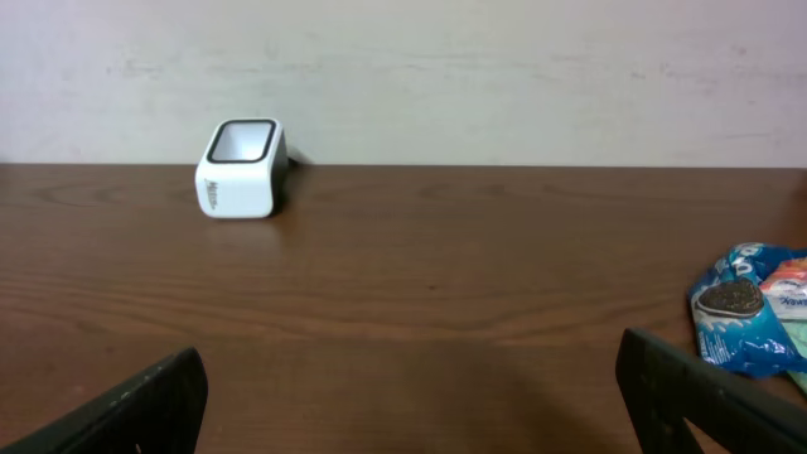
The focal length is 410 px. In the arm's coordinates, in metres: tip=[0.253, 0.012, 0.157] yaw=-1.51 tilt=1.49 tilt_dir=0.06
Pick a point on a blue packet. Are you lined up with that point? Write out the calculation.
Blue packet: at (747, 346)
Going straight down, the gripper lands: below the image
Error right in the image ≈ 0.236 m
Error up in the image ≈ 0.138 m
Image right, in the arm's axes = (cos(yaw), sin(yaw)) = (cos(-1.51), sin(-1.51)) = (0.061, -0.998)
Image up, in the arm's axes = (-sin(yaw), cos(yaw)) = (0.998, 0.061)
Move = error right × image right + error up × image up = 0.236 × (0.061, -0.998) + 0.138 × (0.998, 0.061) = (0.152, -0.227) m
Goal = tip + move = (0.253, 0.012) + (0.152, -0.227) = (0.405, -0.215) m
Distance to move = √(0.152² + (-0.227)²) = 0.273 m
Lined up (within 0.02 m)? 0.273 ≥ 0.02, so no
